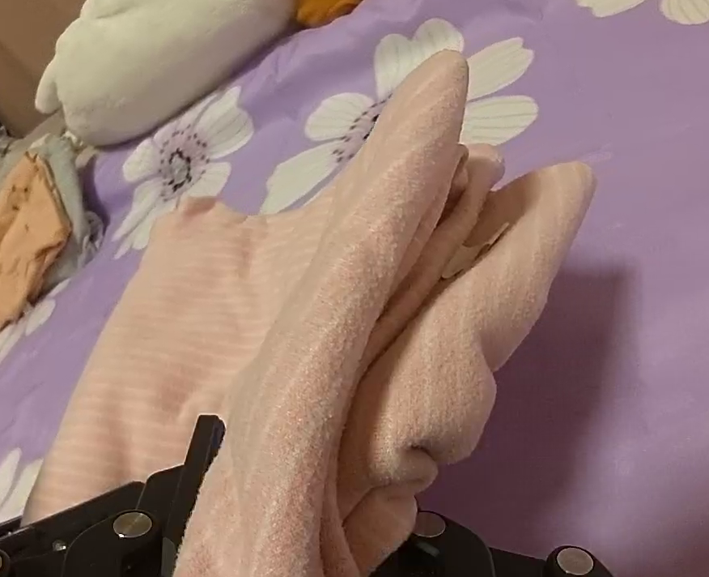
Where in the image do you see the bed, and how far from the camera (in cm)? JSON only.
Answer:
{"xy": [398, 53], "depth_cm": 42.8}

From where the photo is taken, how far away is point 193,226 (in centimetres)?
22.3

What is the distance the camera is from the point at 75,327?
467 millimetres

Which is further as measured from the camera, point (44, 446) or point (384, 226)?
point (44, 446)

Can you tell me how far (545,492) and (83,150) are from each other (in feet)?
2.70

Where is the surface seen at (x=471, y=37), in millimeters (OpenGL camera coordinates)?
(112, 223, -401)

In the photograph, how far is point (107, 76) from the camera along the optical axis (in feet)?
1.64

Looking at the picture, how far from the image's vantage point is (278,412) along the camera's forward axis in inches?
2.76

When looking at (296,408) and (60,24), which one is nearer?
(296,408)

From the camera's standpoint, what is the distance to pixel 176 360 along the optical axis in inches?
6.71

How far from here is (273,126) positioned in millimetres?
498

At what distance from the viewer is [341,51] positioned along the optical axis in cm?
44.4

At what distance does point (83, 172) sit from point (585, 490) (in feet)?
2.50

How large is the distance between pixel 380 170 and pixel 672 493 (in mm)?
130

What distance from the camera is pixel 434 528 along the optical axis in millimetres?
81

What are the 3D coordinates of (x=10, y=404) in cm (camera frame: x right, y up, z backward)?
(-37.1, -12.7, -44.1)

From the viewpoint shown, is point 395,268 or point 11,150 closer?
point 395,268

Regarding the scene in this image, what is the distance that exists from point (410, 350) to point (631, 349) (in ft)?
0.41
